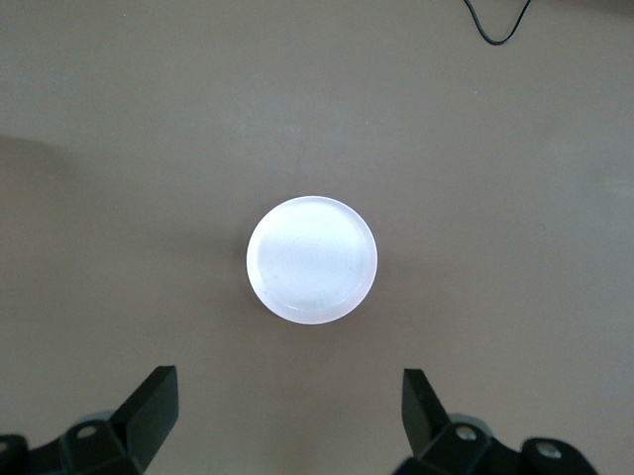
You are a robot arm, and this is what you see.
Operator: how far is it pixel (567, 116) to pixel (335, 47)
Give it in centimetres.
Robot: 35.1
Operator: Pixel (357, 331) — depth? Give it in centimetres.
Robot: 58.0
Operator: From this vantage point, how far off is pixel (335, 47)? Give it in centimetres.
Robot: 52.3
Operator: Distance of pixel (397, 171) from the lens? Give it in centimetres.
Robot: 55.1
